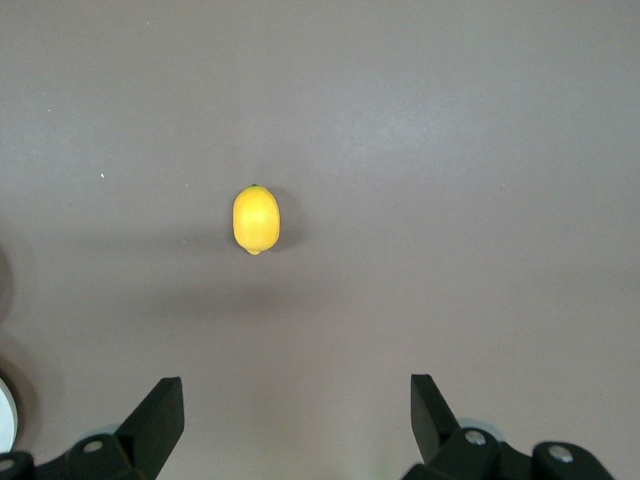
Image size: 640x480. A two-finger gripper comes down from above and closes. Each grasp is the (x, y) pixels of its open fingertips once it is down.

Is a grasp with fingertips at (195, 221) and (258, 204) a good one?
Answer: No

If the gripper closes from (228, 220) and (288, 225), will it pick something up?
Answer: Yes

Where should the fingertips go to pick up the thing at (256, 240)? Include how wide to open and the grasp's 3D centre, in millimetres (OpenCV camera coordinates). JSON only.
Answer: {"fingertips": [[228, 219], [288, 219]], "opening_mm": 80, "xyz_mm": [-85, -30, 515]}

